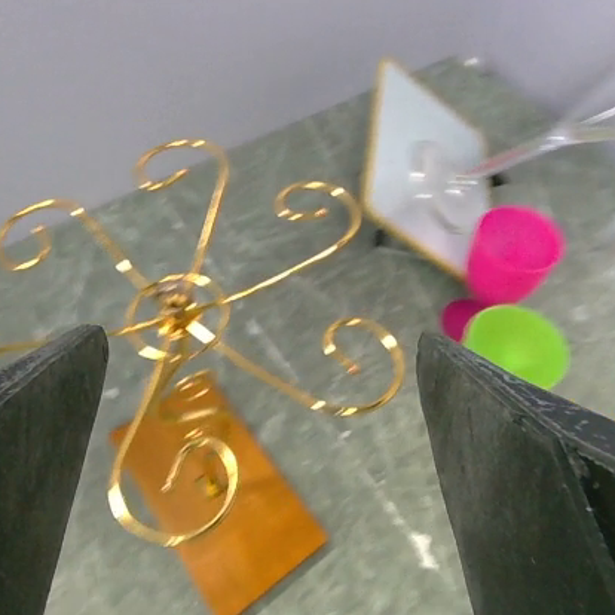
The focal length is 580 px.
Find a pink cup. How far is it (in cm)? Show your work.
Position in the image: (519, 242)
Opposite edges: (468, 255), (560, 255)
Span in pixels = 560 - 468 = 92 px
Physical span ≈ 8.8 cm
Depth = focal length × physical span / span in pixels = 580 × 8.8 / 92 = 55.5 cm
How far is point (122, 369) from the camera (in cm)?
65.9
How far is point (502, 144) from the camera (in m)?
0.89
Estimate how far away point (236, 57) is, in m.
0.77
